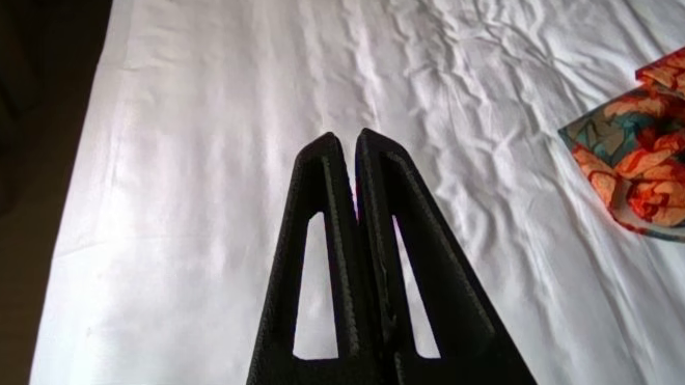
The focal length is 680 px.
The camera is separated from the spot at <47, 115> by 159 cm.
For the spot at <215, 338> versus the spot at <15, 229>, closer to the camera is the spot at <215, 338>.
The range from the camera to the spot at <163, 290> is 64 cm.
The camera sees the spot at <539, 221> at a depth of 69 cm.
